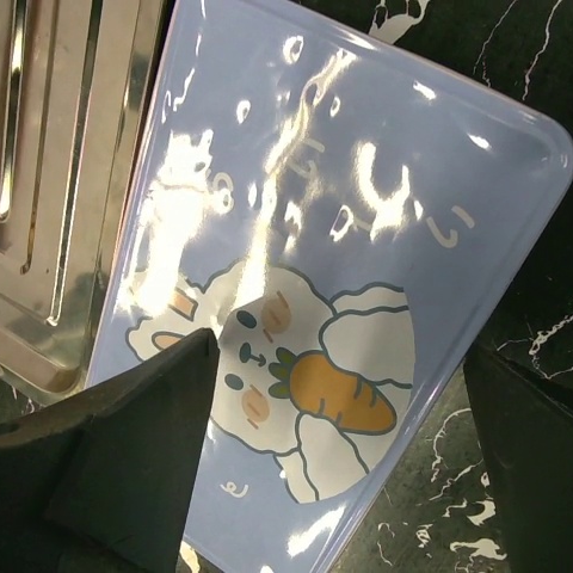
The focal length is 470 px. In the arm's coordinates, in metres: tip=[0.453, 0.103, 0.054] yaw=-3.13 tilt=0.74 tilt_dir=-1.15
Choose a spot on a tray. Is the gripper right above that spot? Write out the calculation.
Tray: pixel (342, 202)
Where the gripper would land: (337, 352)
Error right in the picture ≈ 0.006 m
Error up in the picture ≈ 0.048 m
Picture right, in the arm's axes = (cos(yaw), sin(yaw)) = (cos(-3.13), sin(-3.13)) = (-1.000, -0.012)
Picture up, in the arm's axes = (-sin(yaw), cos(yaw)) = (0.012, -1.000)
Move = error right × picture right + error up × picture up = 0.006 × (-1.000, -0.012) + 0.048 × (0.012, -1.000) = (-0.005, -0.048) m
Target = tip + move = (0.453, 0.103) + (-0.005, -0.048) = (0.448, 0.055) m
Distance to move = √((-0.005)² + (-0.048)²) = 0.048 m
Lined up (within 0.02 m)? 0.048 ≥ 0.02, so no
